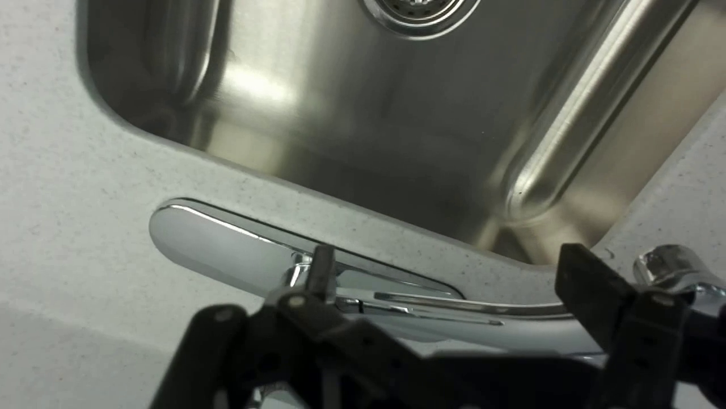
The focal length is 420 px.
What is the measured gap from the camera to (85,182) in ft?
0.991

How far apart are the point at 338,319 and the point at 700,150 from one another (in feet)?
0.920

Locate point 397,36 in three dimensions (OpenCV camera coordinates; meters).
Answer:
(0.030, -0.158, 0.391)

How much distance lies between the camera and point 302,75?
0.409 metres

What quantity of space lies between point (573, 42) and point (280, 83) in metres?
0.274

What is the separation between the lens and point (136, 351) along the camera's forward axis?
14.58 inches

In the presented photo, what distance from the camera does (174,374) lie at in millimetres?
88

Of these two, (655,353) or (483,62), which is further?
(483,62)

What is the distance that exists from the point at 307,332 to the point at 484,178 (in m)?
0.367

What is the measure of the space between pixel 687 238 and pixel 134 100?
418 millimetres

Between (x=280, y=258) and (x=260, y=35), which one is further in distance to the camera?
(x=260, y=35)

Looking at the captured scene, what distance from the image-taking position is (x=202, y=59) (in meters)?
0.397

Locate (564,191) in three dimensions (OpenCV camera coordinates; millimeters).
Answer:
(191, -14, 398)

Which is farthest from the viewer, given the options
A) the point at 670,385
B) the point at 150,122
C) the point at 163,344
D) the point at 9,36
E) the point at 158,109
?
the point at 163,344

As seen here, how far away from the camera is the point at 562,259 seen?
0.509 feet

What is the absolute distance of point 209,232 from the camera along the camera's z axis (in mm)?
304

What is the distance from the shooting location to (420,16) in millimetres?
386

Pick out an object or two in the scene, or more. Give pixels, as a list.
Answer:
- spout [527, 329]
